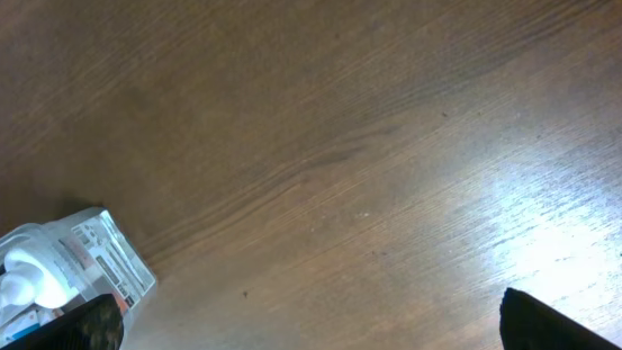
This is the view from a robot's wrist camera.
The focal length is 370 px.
<question>Which way, and how far, should the hand shift sideways to be centered on the white bottle? Spell it out.</question>
<answer>left: eight inches</answer>
<question>Measured only along the gripper's pointing direction, how far away from the fingertips is the white bottle? Spell it out.</question>
<answer>six inches</answer>
